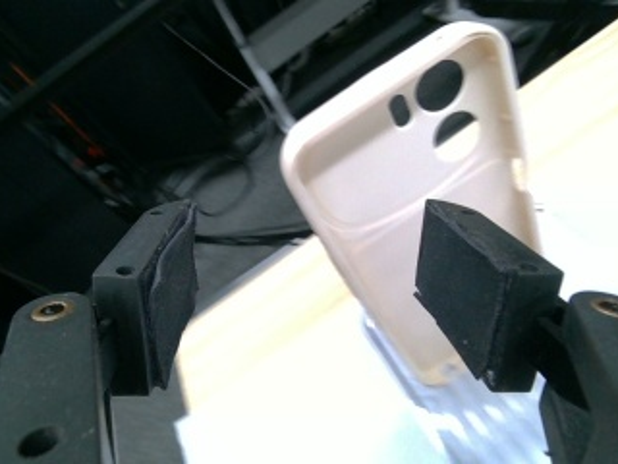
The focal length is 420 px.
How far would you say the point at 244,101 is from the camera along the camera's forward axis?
190.7 centimetres

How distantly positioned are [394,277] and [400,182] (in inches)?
1.59

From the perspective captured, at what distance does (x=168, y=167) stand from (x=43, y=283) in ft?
2.571

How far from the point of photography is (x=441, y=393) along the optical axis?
0.749 feet

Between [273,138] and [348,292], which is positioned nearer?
[348,292]

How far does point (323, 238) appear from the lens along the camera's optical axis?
0.148m

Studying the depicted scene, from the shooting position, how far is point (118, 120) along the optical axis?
1548 mm

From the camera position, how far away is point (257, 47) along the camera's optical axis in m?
1.403

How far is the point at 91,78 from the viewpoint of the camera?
1426mm

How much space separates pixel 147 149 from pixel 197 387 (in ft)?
4.977

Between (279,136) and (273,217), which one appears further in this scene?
(279,136)

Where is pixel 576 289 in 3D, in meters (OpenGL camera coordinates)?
(0.144, -0.031, -0.234)

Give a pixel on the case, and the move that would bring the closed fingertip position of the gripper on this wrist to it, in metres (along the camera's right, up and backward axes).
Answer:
(398, 184), offset (0.030, 0.019, -0.042)

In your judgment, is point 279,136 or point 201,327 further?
point 279,136

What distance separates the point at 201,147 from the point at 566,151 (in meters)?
1.489

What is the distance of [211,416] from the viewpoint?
280mm

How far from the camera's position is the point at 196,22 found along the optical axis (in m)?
1.454

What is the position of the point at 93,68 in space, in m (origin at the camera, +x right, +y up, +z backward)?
(-0.398, 0.302, -0.746)
